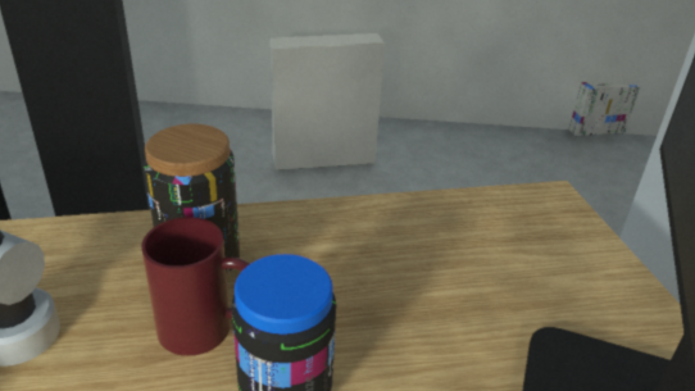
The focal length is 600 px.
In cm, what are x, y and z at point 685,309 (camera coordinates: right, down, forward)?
(22.9, 7.7, 43.8)

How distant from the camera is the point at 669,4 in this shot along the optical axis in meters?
2.428

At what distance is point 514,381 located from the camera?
558 millimetres

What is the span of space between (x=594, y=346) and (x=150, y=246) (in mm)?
418

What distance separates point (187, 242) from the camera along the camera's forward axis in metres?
0.565

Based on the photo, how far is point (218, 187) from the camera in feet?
1.889

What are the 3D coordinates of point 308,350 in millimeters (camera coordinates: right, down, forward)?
(-31, 118, 461)

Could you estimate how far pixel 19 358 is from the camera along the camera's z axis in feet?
1.727

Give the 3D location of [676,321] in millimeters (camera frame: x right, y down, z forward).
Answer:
(322, 123, 633)

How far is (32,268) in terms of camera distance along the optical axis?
509mm

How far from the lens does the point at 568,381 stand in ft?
1.804

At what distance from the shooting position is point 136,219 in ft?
2.354

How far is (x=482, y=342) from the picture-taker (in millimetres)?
592
